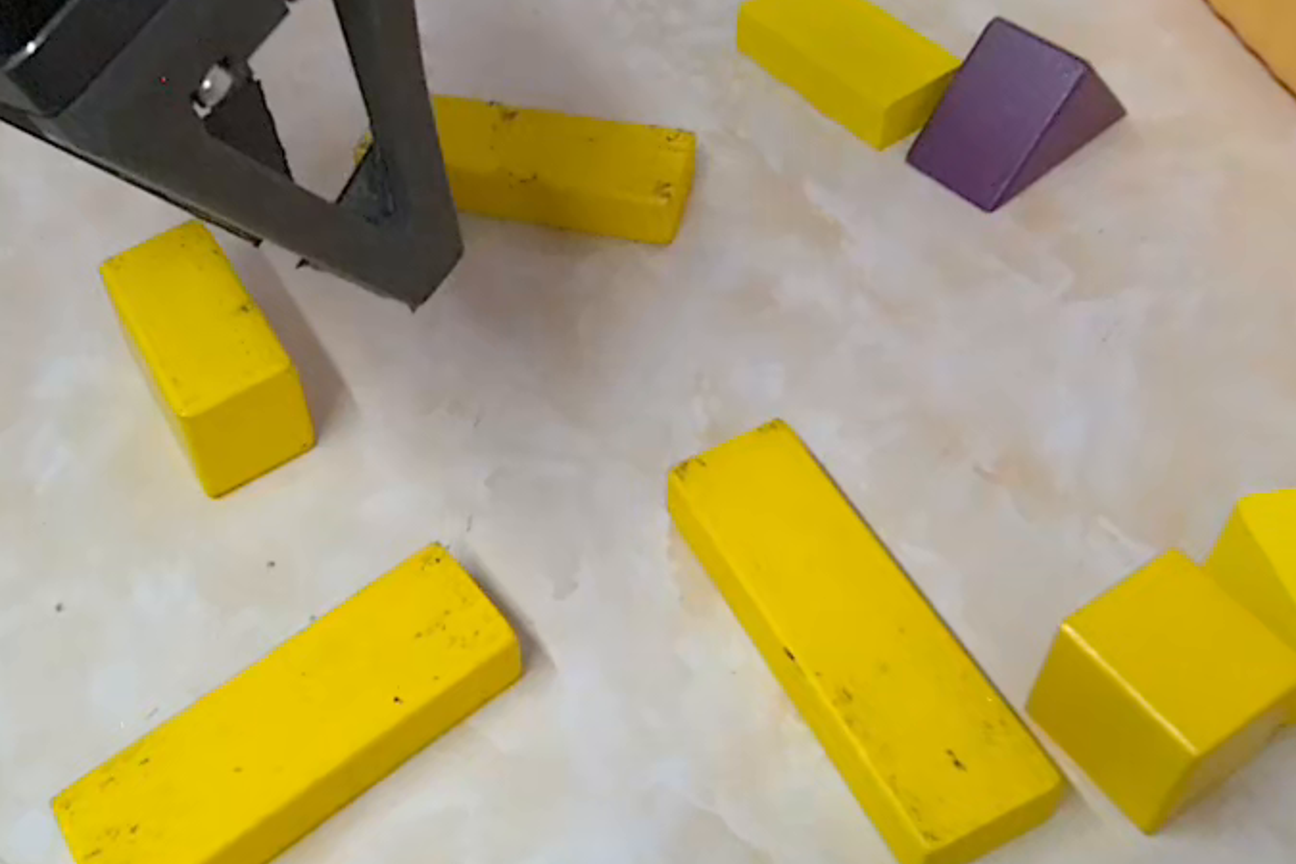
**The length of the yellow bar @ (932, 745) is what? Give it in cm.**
9.1 cm.

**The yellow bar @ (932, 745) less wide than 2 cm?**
No.

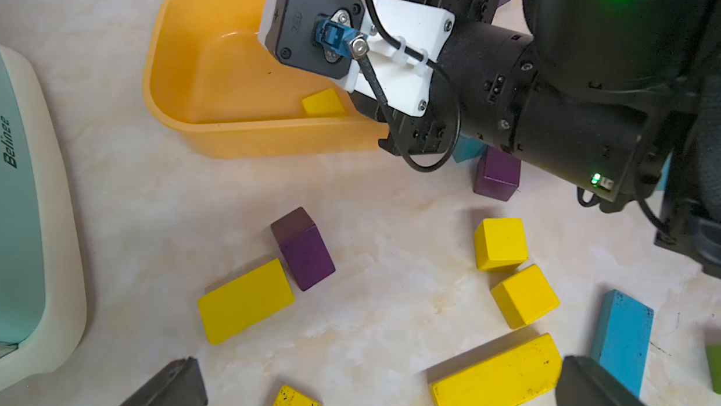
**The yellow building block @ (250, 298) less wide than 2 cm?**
No.

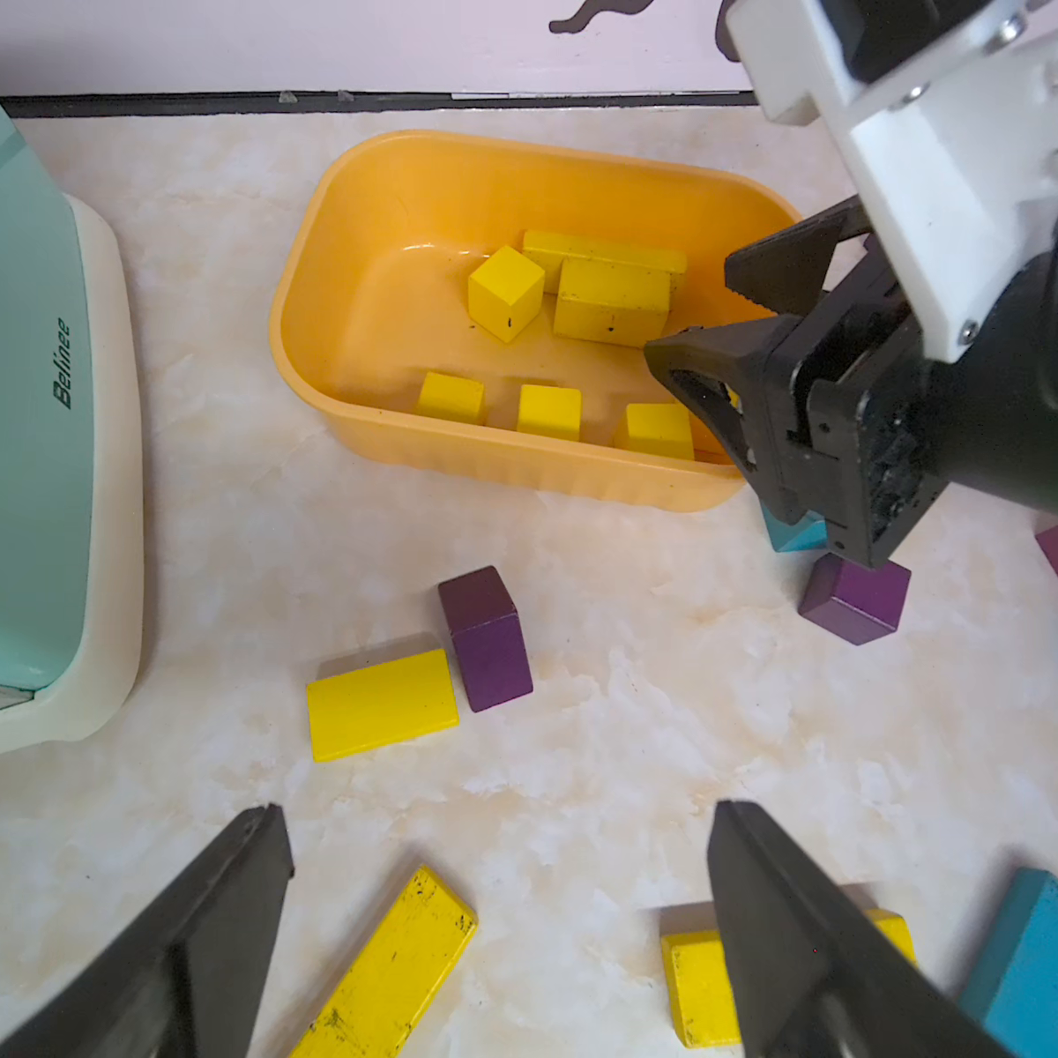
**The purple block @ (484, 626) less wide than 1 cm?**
No.

